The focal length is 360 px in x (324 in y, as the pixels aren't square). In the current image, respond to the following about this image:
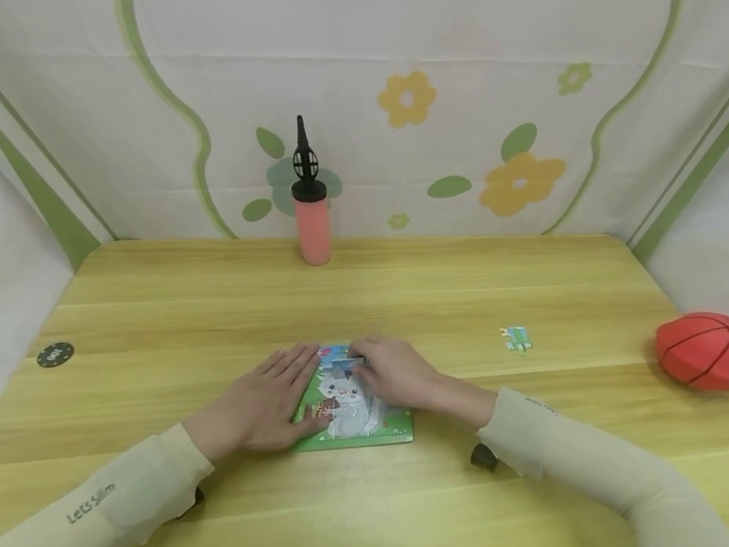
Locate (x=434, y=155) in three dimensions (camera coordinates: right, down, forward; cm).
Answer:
(11.4, -21.1, 57.6)

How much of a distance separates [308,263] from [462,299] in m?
0.275

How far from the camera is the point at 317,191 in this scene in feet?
1.724

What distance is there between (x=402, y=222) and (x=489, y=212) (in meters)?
0.170

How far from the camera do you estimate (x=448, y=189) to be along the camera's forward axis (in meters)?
0.630

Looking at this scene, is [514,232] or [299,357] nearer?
[299,357]

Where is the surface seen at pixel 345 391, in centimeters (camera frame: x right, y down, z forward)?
(-2.4, 17.4, 49.0)

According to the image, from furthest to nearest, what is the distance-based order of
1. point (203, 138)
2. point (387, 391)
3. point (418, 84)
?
point (203, 138) > point (418, 84) > point (387, 391)

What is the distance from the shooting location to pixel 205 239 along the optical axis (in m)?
0.688

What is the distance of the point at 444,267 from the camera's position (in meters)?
0.646

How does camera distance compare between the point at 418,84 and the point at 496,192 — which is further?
the point at 496,192

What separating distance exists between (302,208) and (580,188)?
1.676 ft

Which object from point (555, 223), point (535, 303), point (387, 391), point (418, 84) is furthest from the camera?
point (555, 223)

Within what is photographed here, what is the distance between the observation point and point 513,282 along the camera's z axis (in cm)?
63.5

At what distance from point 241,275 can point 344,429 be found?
321 millimetres

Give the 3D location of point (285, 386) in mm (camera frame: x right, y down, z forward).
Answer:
(-95, 153, 456)

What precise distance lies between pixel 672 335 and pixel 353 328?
0.458m

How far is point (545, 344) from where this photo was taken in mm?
546

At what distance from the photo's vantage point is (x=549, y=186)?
0.639 m

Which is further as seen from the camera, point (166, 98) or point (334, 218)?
point (334, 218)

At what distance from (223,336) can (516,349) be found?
431 mm

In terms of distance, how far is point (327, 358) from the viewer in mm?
523

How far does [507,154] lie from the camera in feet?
1.905
